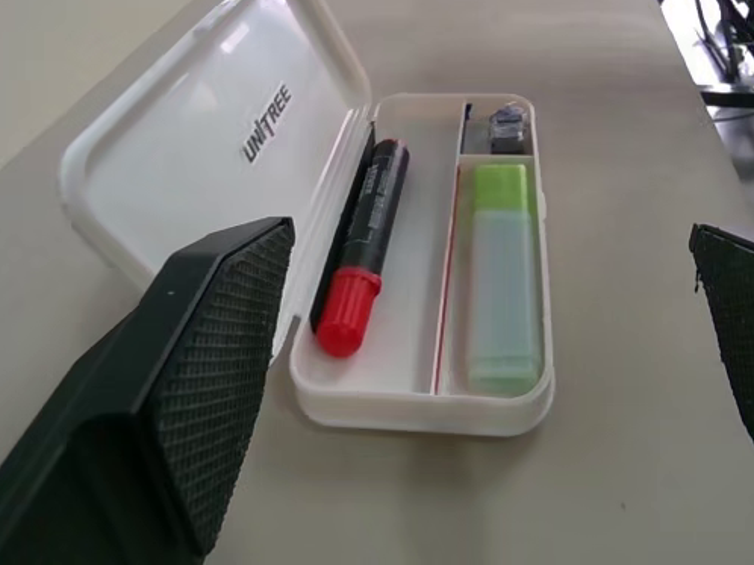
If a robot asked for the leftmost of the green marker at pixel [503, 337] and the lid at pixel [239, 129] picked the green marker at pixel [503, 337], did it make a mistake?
yes
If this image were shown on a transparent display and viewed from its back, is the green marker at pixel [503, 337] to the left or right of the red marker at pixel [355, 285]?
left
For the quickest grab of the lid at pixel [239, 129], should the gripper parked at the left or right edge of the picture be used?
left
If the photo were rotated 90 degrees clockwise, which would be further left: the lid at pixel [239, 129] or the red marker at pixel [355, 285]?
the red marker
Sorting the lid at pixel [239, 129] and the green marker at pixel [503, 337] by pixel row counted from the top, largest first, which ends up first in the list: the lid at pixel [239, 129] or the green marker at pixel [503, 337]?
the green marker
